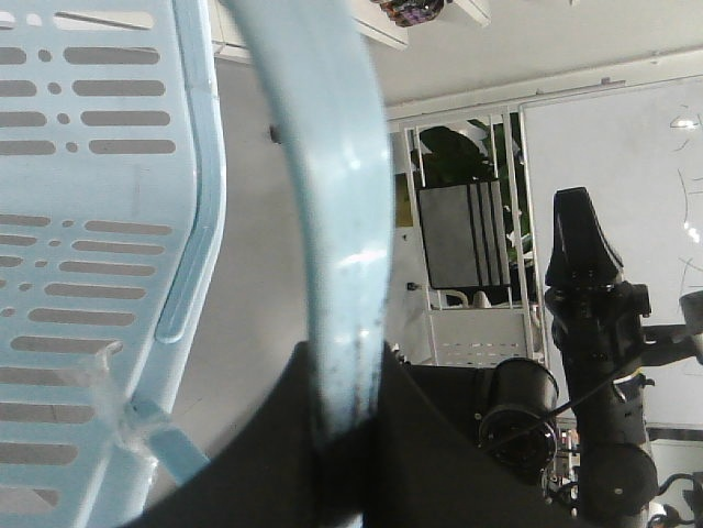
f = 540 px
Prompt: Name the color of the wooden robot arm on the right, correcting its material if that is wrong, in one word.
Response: Black

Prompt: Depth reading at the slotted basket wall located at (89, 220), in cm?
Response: It's 29.2 centimeters away.

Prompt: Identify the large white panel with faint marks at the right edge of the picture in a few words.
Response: A whiteboard

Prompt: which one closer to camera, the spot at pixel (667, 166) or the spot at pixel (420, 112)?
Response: That would be the spot at pixel (667, 166).

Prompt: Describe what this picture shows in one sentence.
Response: A tilted close-up shows a light blue slotted plastic basket with its blurred rim across the foreground, while a black robotic arm, a whiteboard and a white rack with plants behind it appear on the right.

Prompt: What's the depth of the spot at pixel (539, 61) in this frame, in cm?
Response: It's roughly 210.9 centimeters from the lens.

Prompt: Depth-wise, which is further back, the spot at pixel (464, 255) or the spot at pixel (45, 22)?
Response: The spot at pixel (464, 255) is more distant.

